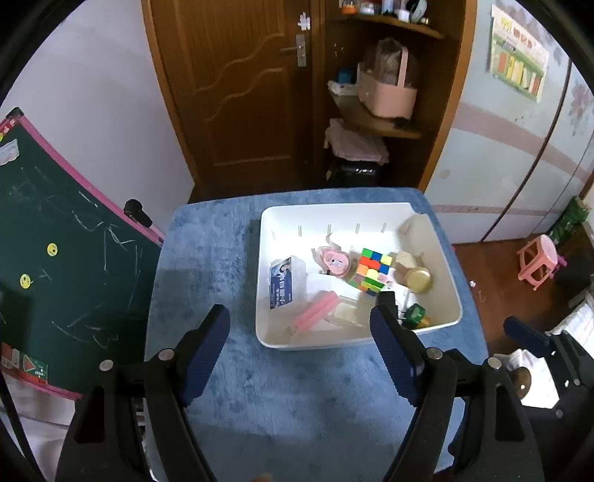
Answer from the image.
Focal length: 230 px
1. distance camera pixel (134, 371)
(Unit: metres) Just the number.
0.061
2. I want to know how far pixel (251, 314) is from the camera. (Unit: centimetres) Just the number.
37.7
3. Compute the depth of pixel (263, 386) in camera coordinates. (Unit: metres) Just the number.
0.308
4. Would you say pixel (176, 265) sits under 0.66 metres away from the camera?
yes
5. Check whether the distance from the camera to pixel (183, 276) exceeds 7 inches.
yes
